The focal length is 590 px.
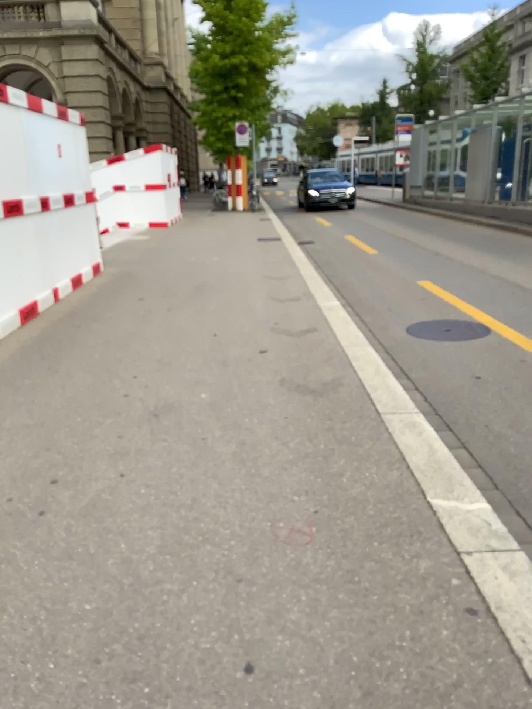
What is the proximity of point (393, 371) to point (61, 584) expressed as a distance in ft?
9.34

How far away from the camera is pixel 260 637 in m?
1.79

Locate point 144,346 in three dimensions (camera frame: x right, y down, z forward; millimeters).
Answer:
(-991, -50, 4715)

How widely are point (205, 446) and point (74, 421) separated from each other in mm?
833

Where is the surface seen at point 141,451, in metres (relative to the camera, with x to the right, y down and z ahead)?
(-0.63, 0.50, 2.95)

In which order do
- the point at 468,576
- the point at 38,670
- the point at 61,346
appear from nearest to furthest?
the point at 38,670, the point at 468,576, the point at 61,346

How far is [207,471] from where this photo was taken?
9.09ft

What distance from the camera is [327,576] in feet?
6.77

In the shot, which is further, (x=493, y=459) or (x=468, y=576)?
(x=493, y=459)

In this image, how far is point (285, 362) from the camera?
4.34 m

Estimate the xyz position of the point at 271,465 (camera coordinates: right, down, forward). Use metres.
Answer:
(0.02, 0.55, 2.83)

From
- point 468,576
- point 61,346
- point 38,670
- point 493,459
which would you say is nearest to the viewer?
point 38,670

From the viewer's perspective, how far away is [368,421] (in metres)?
3.38

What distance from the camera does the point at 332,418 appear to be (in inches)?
134

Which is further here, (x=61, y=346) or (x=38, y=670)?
(x=61, y=346)

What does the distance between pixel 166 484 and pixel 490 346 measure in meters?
3.25

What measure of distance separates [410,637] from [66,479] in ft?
5.43

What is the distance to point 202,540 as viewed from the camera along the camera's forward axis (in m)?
2.26

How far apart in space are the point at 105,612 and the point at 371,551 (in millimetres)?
971

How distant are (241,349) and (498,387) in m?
1.92

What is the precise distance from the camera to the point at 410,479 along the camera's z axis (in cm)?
272

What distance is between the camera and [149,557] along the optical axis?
216 centimetres
